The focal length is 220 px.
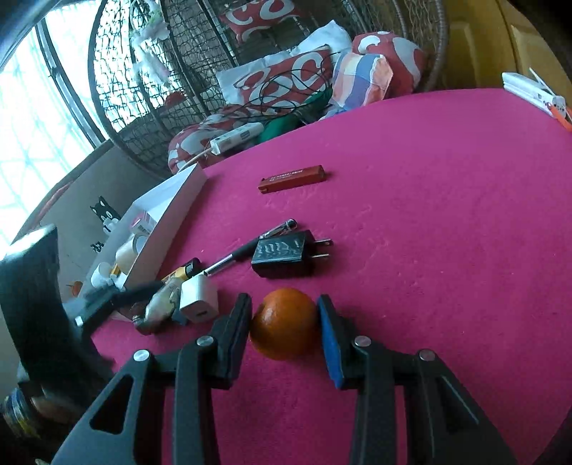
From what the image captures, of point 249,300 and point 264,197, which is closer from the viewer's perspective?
point 249,300

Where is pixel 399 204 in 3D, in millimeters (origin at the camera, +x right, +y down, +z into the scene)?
(91, -29, 154)

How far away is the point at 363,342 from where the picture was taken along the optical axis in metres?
0.08

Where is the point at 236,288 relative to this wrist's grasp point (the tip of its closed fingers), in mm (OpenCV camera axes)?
(-40, 2, 49)

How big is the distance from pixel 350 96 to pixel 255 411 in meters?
0.50

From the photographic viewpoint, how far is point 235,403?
0.11 m

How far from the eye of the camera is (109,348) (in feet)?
0.68

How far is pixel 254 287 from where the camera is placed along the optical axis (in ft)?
0.56

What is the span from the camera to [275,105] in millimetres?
648

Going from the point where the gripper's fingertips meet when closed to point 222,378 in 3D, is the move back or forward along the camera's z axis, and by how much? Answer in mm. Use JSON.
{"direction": "back", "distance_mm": 65}

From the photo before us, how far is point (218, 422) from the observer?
104 mm

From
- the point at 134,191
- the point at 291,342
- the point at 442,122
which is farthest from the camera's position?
the point at 134,191

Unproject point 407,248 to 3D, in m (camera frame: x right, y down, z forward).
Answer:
(0.082, 0.004, 0.129)

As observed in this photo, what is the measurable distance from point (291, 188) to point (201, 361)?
0.20 metres

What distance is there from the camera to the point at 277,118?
47.1 centimetres

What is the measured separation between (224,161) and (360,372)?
1.453 ft

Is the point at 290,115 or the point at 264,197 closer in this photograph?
the point at 264,197

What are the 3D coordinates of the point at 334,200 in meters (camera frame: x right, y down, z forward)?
(0.046, -0.038, 0.194)

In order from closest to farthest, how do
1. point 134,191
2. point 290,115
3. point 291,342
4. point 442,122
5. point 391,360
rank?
point 391,360, point 291,342, point 442,122, point 290,115, point 134,191

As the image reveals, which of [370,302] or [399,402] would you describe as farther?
[370,302]

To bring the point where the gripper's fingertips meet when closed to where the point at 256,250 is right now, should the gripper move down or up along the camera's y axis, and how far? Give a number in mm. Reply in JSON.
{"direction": "up", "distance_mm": 30}

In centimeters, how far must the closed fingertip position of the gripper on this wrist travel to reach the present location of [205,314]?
7.2

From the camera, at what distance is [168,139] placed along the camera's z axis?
2.015ft

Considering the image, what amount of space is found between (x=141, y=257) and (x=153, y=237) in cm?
3.4

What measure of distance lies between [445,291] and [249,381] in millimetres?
130

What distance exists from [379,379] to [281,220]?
0.17m

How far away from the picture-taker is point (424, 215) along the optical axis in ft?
0.45
